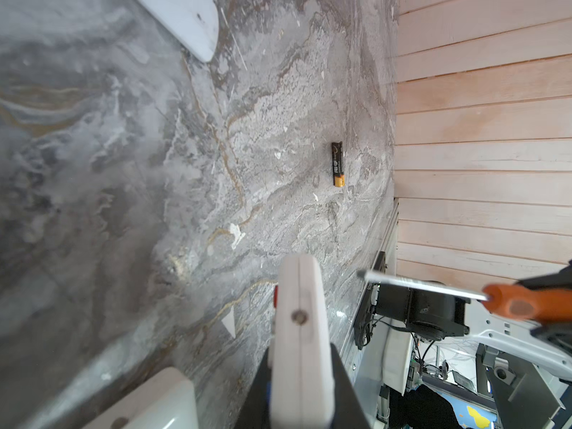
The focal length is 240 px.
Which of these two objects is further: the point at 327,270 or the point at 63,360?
the point at 327,270

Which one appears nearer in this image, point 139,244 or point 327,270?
point 139,244

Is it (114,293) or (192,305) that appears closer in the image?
(114,293)

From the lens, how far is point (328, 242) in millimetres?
258

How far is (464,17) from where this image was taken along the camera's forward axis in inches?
18.04

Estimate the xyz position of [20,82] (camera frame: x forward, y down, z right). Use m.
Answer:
(0.068, -0.032, -0.069)

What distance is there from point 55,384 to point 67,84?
87 millimetres

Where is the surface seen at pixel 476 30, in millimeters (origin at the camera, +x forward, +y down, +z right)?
(457, -335, 373)

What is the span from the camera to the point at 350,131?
0.931 feet

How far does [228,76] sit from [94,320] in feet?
0.371

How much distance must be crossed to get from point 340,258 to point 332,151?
0.127m

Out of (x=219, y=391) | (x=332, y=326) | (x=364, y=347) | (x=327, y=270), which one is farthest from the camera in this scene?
(x=364, y=347)

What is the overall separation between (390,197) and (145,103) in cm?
56.5

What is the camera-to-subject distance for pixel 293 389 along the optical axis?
56mm

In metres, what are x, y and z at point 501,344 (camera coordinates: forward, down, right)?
(0.356, 0.193, 0.343)

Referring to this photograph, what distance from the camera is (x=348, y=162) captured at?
289 mm

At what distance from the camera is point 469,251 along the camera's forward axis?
25.63 inches

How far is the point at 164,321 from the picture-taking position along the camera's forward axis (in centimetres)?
10.7

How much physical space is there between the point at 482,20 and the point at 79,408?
704 millimetres

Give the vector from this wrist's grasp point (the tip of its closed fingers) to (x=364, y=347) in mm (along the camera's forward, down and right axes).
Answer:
(366, 192, 151)

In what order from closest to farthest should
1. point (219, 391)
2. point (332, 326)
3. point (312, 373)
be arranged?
1. point (312, 373)
2. point (219, 391)
3. point (332, 326)

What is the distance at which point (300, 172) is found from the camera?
194 mm

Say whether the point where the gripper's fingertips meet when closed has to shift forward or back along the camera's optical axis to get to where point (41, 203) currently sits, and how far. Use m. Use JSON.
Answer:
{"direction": "back", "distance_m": 0.020}

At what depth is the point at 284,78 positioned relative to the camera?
0.542 feet

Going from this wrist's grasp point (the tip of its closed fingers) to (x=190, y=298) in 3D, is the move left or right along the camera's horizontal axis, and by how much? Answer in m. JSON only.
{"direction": "left", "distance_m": 0.050}

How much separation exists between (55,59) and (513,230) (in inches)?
32.27

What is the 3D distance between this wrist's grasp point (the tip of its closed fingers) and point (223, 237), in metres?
0.069
